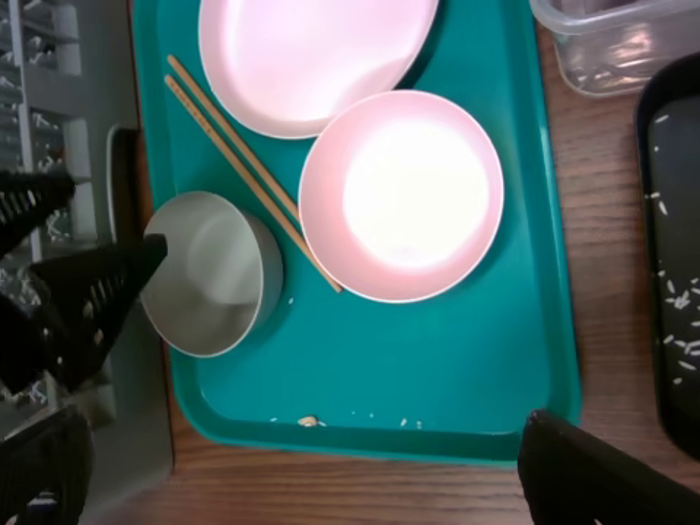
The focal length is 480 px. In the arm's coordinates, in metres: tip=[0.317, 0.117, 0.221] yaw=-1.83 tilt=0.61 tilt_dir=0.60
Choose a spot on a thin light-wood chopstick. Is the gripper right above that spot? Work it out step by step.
Thin light-wood chopstick: pixel (185, 78)
Spot straight below the gripper: (475, 302)
Error right in the image: about -0.234 m
Error up in the image: about 0.175 m
Image right, in the arm's axes = (cos(yaw), sin(yaw)) = (cos(-1.83), sin(-1.83)) = (-0.256, -0.967)
Image up, in the arm's axes = (-sin(yaw), cos(yaw)) = (0.967, -0.256)
Move = error right * image right + error up * image up = -0.234 * (-0.256, -0.967) + 0.175 * (0.967, -0.256) = (0.229, 0.181) m
Goal = tip + move = (0.317, 0.117) + (0.229, 0.181) = (0.546, 0.298) m
Distance to move = sqrt(0.229^2 + 0.181^2) = 0.292 m
Lined up (within 0.02 m)? 0.292 >= 0.02, so no
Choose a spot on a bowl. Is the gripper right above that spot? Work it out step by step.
Bowl: pixel (212, 290)
Spot straight below the gripper: (475, 302)
Error right in the image: about -0.207 m
Error up in the image: about -0.003 m
Image right, in the arm's axes = (cos(yaw), sin(yaw)) = (cos(-1.83), sin(-1.83)) = (-0.256, -0.967)
Image up, in the arm's axes = (-sin(yaw), cos(yaw)) = (0.967, -0.256)
Move = error right * image right + error up * image up = -0.207 * (-0.256, -0.967) + (-0.003) * (0.967, -0.256) = (0.050, 0.201) m
Goal = tip + move = (0.317, 0.117) + (0.050, 0.201) = (0.367, 0.318) m
Distance to move = sqrt(0.050^2 + 0.201^2) = 0.207 m
Lined up (within 0.02 m)? 0.207 >= 0.02, so no
